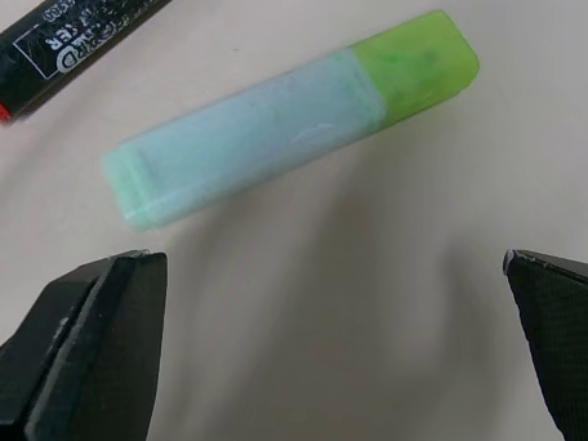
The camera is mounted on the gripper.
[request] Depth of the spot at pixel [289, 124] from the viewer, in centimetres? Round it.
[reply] 14cm from the camera.
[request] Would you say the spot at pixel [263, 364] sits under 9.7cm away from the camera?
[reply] No
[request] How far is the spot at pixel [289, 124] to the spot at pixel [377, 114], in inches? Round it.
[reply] ~1in
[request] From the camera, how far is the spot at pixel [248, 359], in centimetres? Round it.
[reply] Roughly 13cm.
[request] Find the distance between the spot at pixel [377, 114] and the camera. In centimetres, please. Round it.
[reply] Its depth is about 15cm.
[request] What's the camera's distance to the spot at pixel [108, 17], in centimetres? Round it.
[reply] Roughly 14cm.
